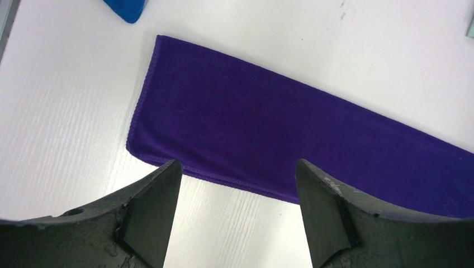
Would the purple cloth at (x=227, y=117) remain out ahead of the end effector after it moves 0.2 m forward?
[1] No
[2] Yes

1

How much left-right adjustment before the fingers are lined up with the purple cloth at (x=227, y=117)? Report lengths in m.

0.013 m left

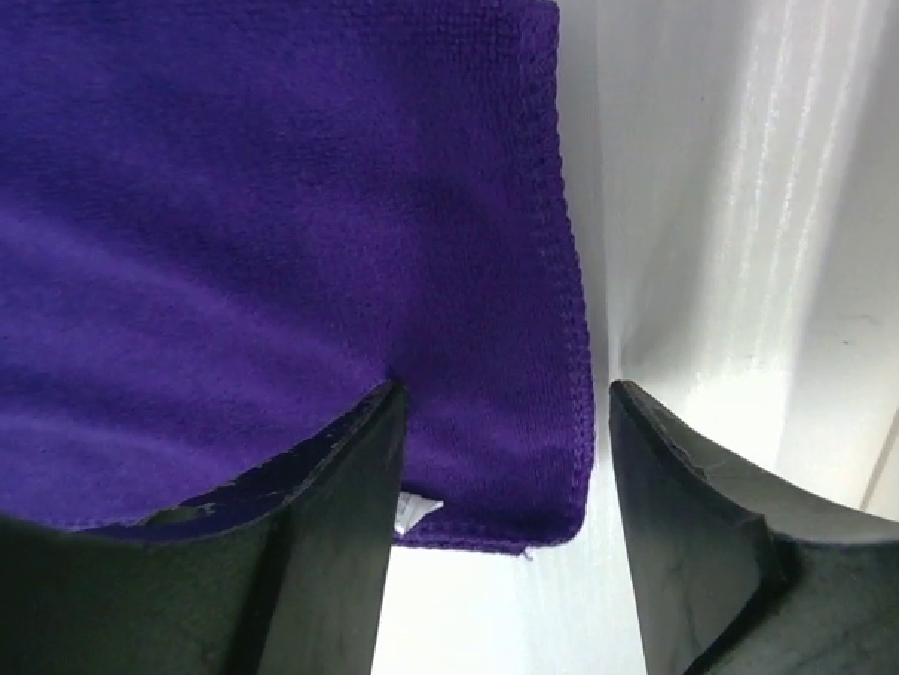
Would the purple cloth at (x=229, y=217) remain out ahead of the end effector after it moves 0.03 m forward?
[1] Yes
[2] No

2

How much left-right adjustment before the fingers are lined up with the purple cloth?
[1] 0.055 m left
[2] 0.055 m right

1

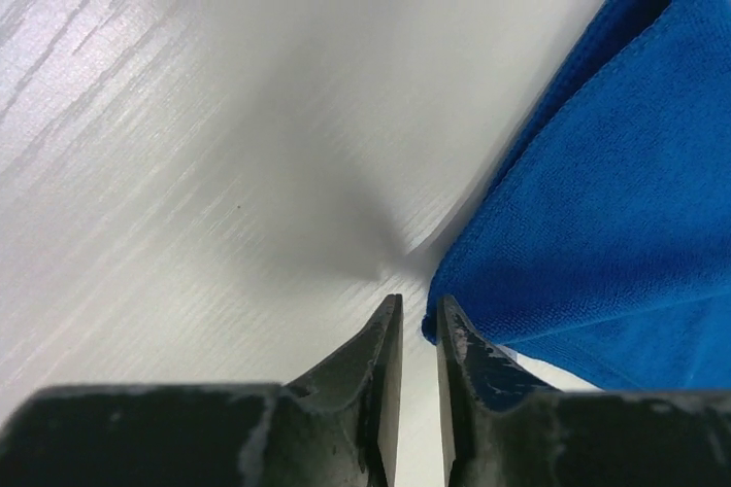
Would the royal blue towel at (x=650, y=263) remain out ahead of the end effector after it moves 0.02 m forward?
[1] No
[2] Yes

2

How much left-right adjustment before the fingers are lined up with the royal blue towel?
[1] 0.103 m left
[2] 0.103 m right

2

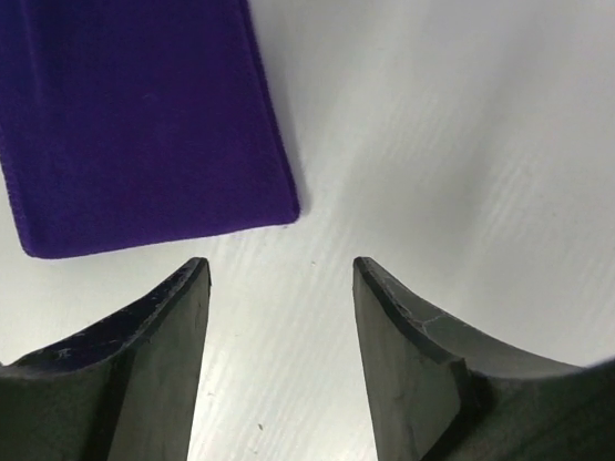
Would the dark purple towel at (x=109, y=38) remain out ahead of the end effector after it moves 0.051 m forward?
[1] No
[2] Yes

2

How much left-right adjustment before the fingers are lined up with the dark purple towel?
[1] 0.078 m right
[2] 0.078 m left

2

